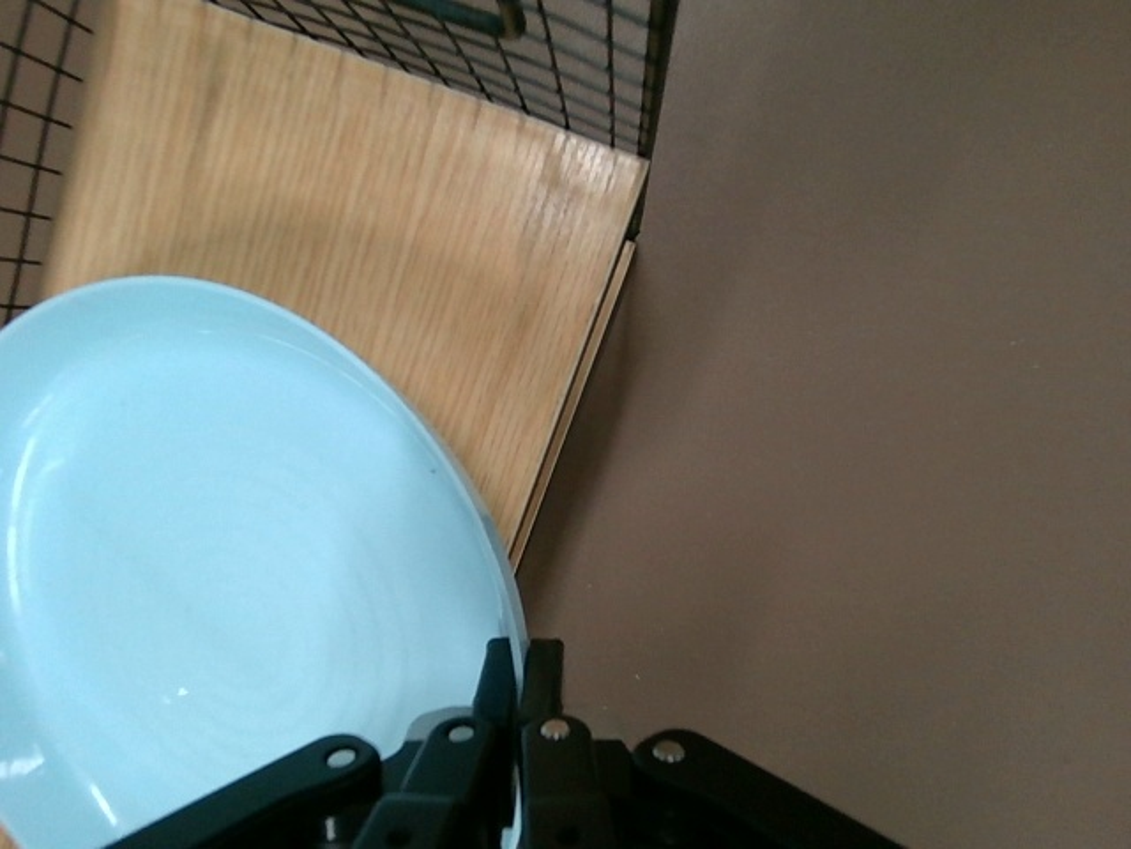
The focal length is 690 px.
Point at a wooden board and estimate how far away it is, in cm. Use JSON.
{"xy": [442, 229], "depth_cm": 17.9}
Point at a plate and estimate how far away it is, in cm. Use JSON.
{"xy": [257, 566], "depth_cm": 18.2}
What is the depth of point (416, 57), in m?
0.172
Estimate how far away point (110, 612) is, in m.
0.193
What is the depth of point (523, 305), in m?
0.180
